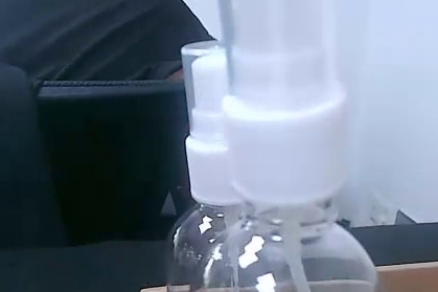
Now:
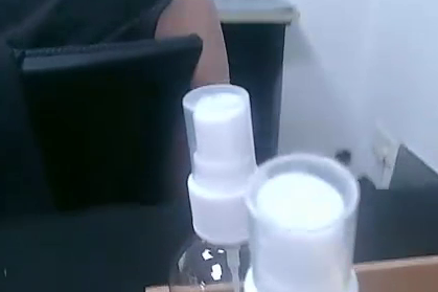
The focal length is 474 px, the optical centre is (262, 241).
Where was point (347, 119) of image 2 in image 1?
[345, 188]
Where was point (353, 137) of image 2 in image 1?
[352, 207]
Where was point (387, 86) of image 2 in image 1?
[382, 155]
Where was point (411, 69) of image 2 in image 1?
[404, 138]
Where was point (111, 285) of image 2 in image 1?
out of view
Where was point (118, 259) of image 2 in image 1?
[116, 285]
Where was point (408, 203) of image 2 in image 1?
[410, 236]
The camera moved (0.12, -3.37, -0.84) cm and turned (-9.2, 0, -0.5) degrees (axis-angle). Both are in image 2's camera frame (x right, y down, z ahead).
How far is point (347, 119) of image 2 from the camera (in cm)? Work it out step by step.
In image 1: (345, 188)
Lens distortion: small
Corrected for the turn = (345, 188) rotated by (9.2, 0, 0.5) degrees = (348, 110)
Disparity in y = 110 - 119 = -9 px, too small to triangulate
Depth ≈ 164.5 cm
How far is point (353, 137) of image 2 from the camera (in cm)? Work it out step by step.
In image 1: (352, 207)
Lens distortion: small
Corrected for the turn = (352, 207) rotated by (9.2, 0, 0.5) degrees = (355, 130)
Disparity in y = 130 - 137 = -7 px, too small to triangulate
Depth ≈ 165.9 cm
